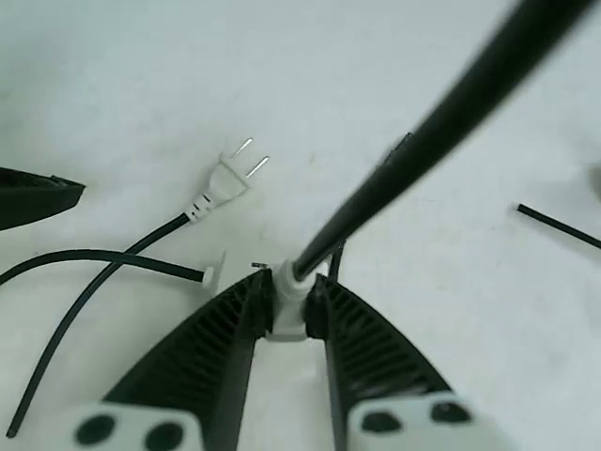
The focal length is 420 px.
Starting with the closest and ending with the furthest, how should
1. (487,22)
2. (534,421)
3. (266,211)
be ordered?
(534,421), (266,211), (487,22)

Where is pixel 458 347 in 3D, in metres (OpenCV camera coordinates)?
(0.069, 0.055, 0.193)

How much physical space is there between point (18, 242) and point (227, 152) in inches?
4.51

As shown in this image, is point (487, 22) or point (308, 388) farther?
point (487, 22)

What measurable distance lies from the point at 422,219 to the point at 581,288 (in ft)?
0.27

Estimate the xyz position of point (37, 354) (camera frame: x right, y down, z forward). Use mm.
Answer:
(-122, 58, 192)

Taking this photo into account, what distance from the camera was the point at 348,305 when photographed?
0.11 metres

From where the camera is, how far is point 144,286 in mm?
205

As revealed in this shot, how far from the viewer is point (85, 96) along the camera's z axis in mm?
252

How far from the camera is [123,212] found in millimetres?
221

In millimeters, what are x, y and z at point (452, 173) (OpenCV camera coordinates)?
(80, -29, 234)

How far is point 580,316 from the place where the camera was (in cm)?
20.0

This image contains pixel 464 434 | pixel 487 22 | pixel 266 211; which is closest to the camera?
pixel 464 434

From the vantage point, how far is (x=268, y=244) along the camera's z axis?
215mm

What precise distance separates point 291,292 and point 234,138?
143 mm

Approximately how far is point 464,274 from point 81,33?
27.6 cm

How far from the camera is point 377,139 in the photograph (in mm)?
243

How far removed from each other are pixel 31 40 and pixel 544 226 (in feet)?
1.07

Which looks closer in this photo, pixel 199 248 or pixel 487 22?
pixel 199 248

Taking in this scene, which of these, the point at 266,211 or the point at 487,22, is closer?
the point at 266,211

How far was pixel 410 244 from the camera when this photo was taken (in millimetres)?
214

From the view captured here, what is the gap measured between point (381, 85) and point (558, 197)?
4.67 inches

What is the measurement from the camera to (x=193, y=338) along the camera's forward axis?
9.9 cm
